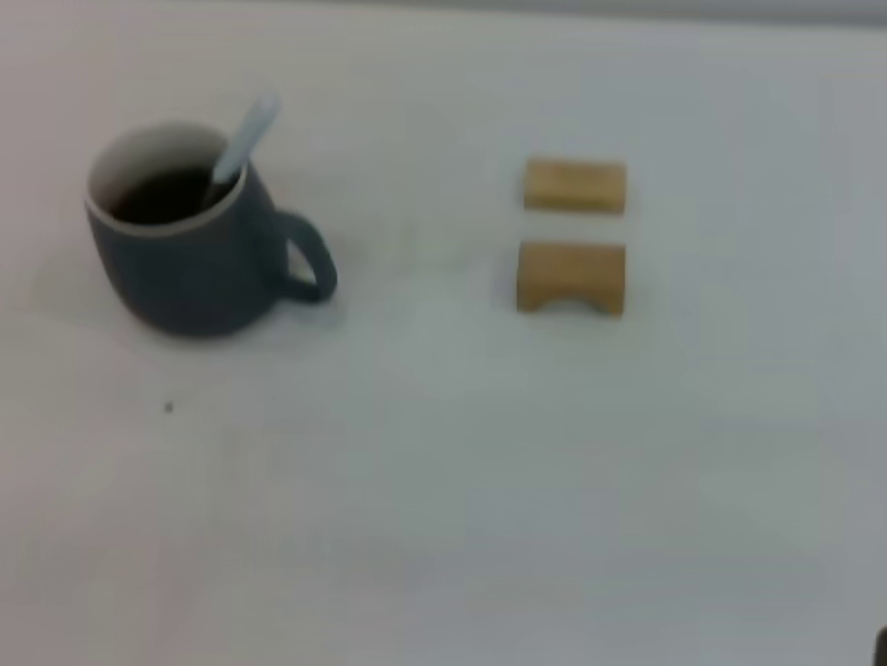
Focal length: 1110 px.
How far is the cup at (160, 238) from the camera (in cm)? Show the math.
True span: about 8.8 cm
Edges: (101, 259), (269, 202)
Span in pixels = sqrt((269 - 101)^2 + (259 - 202)^2) = 177 px
Depth = focal length * true span / span in pixels = 1110 * 8.8 / 177 = 55.2 cm
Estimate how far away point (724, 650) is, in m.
0.538
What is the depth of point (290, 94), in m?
0.736
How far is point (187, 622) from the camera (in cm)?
53.5
